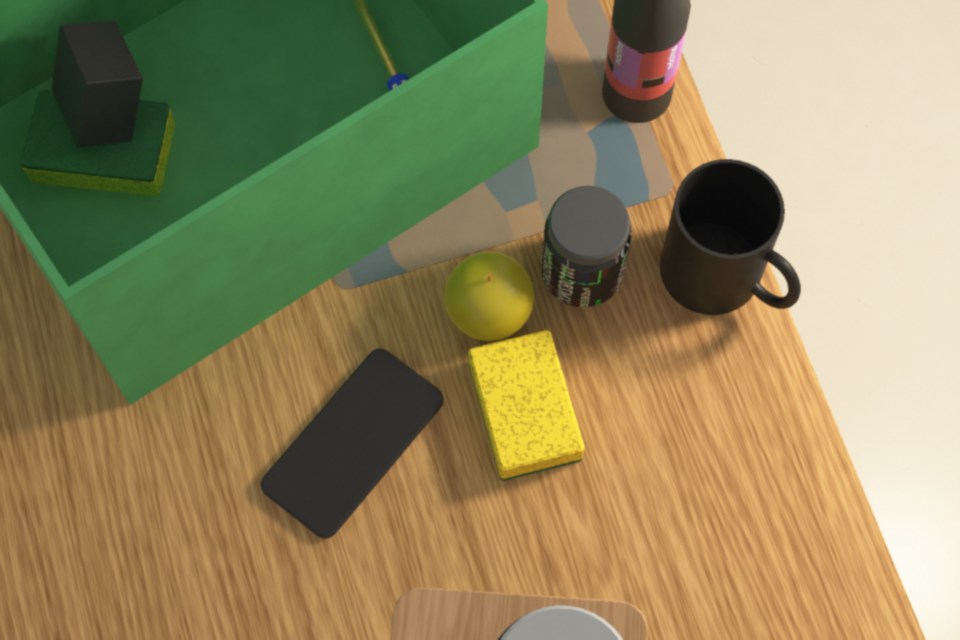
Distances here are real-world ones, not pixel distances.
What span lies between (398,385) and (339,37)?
32.6cm

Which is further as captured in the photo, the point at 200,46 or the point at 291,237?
the point at 200,46

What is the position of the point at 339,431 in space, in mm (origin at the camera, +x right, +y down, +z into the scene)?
(-110, 87, 1294)

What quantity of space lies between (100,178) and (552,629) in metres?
0.693

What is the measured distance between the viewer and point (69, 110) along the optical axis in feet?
4.375

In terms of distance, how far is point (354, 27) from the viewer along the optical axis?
143.4 centimetres

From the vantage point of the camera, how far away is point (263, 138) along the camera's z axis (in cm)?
139.4

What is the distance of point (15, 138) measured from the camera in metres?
1.394

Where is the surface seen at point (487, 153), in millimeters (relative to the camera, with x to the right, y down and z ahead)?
(6, -135, 1339)

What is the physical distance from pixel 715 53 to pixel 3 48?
1090 millimetres

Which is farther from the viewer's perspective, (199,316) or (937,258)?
(937,258)

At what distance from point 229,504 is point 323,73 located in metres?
0.385

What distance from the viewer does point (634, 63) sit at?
4.312ft

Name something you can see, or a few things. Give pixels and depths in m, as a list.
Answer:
- sponge (525,405): 1.277 m
- phone (352,443): 1.290 m

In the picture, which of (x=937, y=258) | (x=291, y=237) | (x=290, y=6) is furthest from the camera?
(x=937, y=258)

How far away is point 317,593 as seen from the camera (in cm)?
125.5

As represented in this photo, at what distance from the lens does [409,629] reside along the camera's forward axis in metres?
0.947

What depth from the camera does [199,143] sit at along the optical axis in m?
1.392
